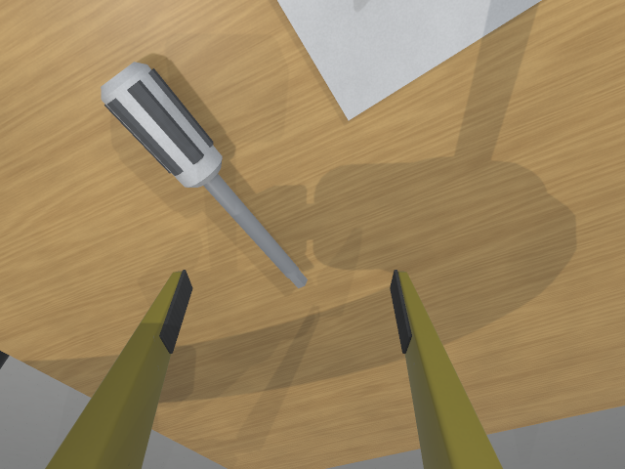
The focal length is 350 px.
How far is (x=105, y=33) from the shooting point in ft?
0.410

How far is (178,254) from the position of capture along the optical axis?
193 millimetres

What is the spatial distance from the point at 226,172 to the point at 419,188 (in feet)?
0.308

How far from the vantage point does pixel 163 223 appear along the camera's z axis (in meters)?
0.179

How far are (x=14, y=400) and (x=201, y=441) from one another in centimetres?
208.4

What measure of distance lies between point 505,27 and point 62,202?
0.205 meters

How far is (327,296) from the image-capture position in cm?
22.2

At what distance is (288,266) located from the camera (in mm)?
183

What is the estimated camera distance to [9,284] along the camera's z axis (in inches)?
7.94

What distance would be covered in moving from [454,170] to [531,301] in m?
0.129

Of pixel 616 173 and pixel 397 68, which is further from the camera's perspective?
pixel 616 173

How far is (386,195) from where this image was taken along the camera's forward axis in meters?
0.175

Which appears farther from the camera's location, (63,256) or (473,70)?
(63,256)

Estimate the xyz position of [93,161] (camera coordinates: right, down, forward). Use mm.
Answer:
(-98, -32, 156)

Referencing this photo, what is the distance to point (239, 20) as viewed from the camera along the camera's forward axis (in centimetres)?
12.4

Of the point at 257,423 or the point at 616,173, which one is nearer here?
the point at 616,173

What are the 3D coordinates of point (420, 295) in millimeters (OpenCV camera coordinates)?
(70, 39, 226)
